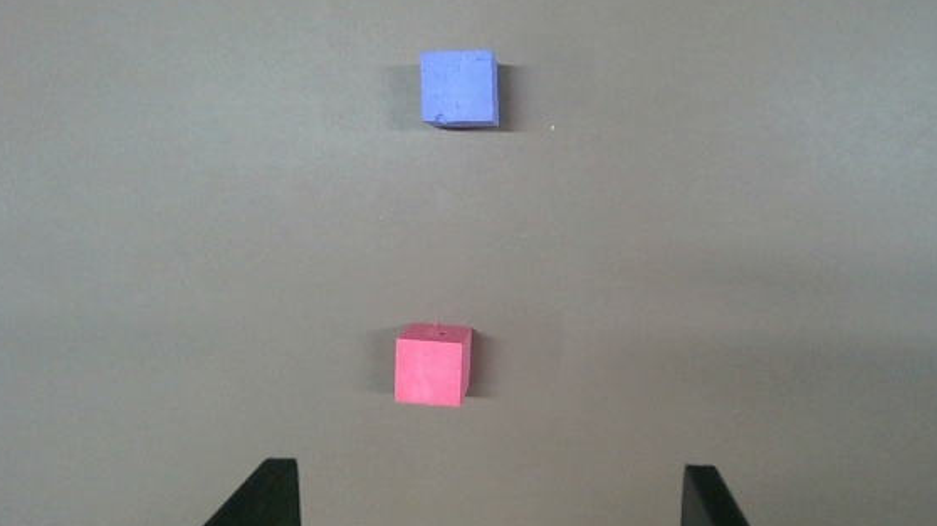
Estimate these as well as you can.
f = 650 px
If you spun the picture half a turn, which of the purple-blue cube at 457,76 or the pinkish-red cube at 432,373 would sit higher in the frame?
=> The pinkish-red cube
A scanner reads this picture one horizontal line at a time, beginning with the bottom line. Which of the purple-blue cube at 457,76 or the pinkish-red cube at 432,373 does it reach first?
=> The pinkish-red cube
